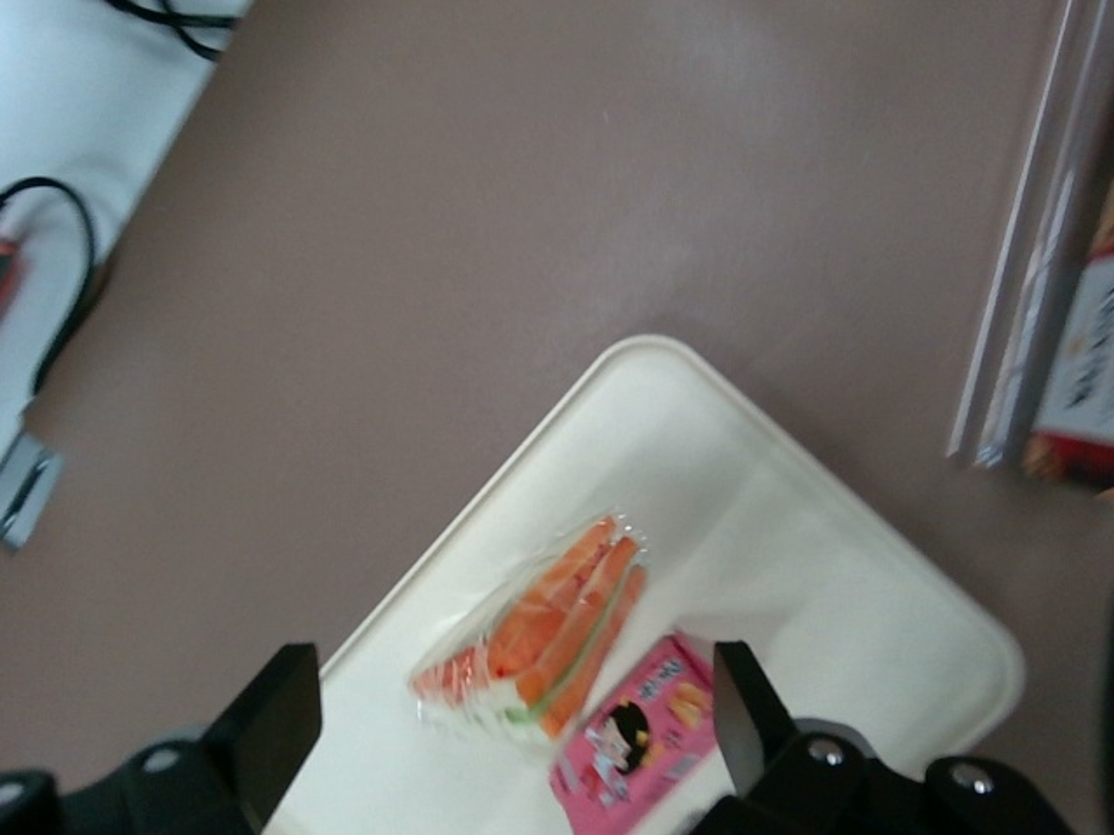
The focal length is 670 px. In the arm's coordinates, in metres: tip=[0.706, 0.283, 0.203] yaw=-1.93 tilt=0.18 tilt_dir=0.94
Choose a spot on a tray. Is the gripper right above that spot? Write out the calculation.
Tray: at (817, 557)
Where the gripper would land: (616, 488)
Offset right in the picture ≈ 0.102 m
Offset up in the picture ≈ -0.035 m
Picture right, in the arm's axes = (cos(yaw), sin(yaw)) = (cos(-1.93), sin(-1.93)) = (-0.352, -0.936)
Picture up, in the arm's axes = (-sin(yaw), cos(yaw)) = (0.936, -0.352)
Move = offset right × picture right + offset up × picture up = 0.102 × (-0.352, -0.936) + (-0.035) × (0.936, -0.352) = (-0.069, -0.083) m
Target = tip + move = (0.706, 0.283) + (-0.069, -0.083) = (0.637, 0.200) m
Length of the move = √((-0.069)² + (-0.083)²) = 0.108 m
Lined up (within 0.02 m)? 0.108 ≥ 0.02, so no
